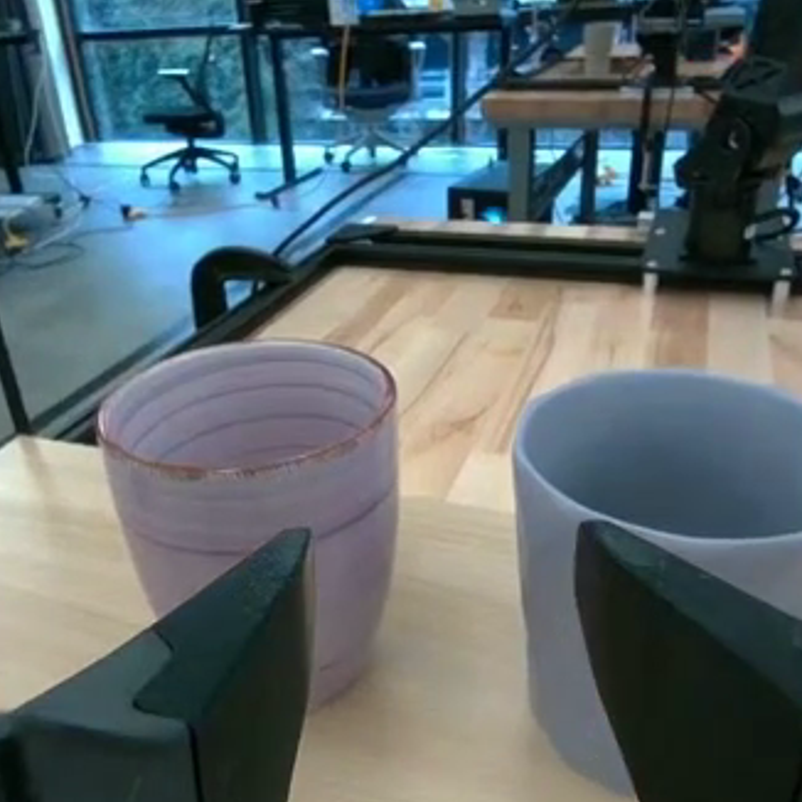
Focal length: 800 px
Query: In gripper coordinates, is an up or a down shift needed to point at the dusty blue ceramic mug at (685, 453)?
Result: You'd move down.
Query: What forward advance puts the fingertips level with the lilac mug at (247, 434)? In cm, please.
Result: Approximately 15.7 centimetres.
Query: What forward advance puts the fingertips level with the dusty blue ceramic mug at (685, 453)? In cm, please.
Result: Approximately 13.2 centimetres.
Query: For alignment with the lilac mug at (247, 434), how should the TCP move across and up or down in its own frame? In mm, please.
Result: Go 51 millimetres left and 41 millimetres down.
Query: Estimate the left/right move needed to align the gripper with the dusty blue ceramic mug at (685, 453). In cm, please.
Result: 8.8 centimetres right, approximately.
